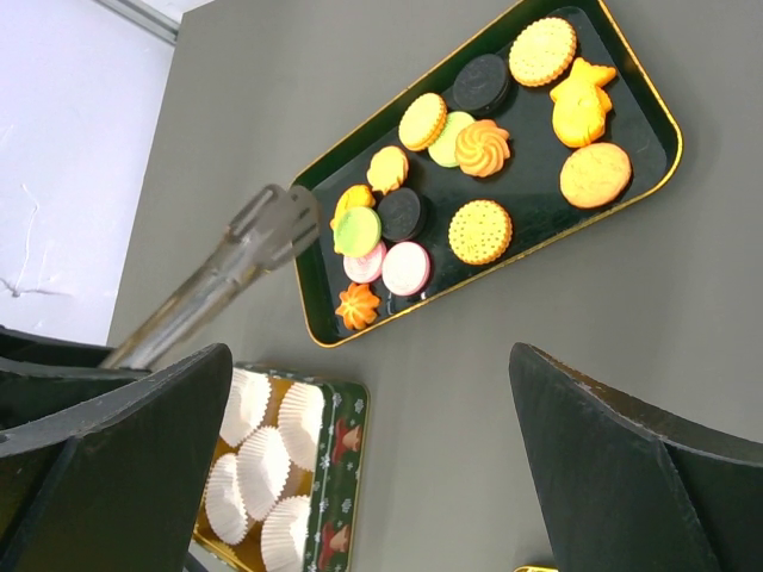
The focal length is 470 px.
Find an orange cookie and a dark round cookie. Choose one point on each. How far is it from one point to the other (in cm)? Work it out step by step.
Orange cookie: at (483, 151), depth ≈ 34.1 cm
Dark round cookie: at (481, 86), depth ≈ 35.8 cm
Difference in the image plane ≈ 5.6 cm
Depth difference = 35.8 − 34.1 = 1.7 cm
Straight-line distance = √(difference in the image plane² + depth difference²) = √(5.6² + 1.7²) = 5.9 cm
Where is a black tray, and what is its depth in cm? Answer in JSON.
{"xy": [641, 125], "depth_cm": 29.4}
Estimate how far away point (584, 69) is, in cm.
30.9
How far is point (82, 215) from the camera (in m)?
0.731
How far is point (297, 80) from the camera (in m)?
0.530
